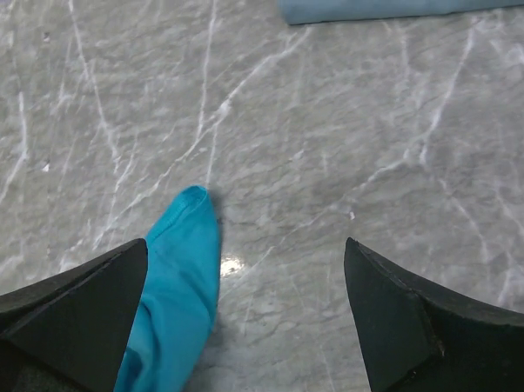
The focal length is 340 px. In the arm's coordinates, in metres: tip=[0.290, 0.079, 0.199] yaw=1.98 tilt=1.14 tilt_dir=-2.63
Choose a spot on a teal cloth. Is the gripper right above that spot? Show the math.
Teal cloth: pixel (298, 12)
Going straight down, the gripper lands at: (293, 275)
Gap right in the picture ≈ 0.014 m
Gap up in the picture ≈ 0.286 m
Picture right, in the arm's axes = (cos(yaw), sin(yaw)) = (cos(1.98), sin(1.98)) = (-0.398, 0.917)
Picture up, in the arm's axes = (-sin(yaw), cos(yaw)) = (-0.917, -0.398)
Move = gap right × picture right + gap up × picture up = 0.014 × (-0.398, 0.917) + 0.286 × (-0.917, -0.398) = (-0.268, -0.101) m
Target = tip + move = (0.290, 0.079) + (-0.268, -0.101) = (0.022, -0.022) m
Distance to move = √((-0.268)² + (-0.101)²) = 0.286 m
Lined up (within 0.02 m)? 0.286 ≥ 0.02, so no
